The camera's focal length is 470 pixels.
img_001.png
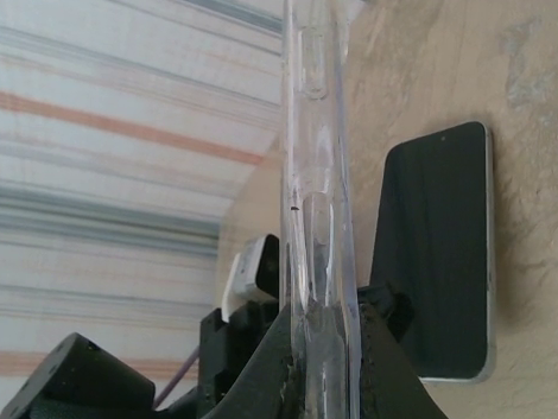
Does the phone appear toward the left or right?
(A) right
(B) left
(A) right
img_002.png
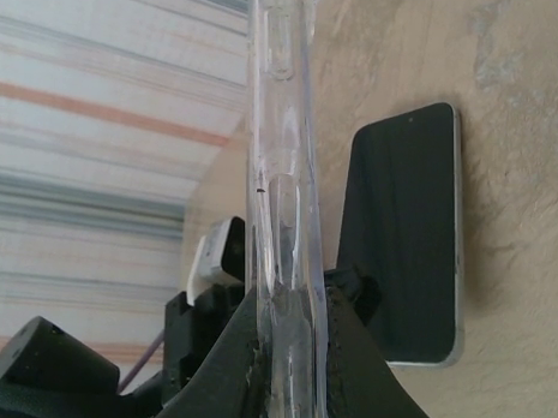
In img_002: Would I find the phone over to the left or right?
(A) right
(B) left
(A) right
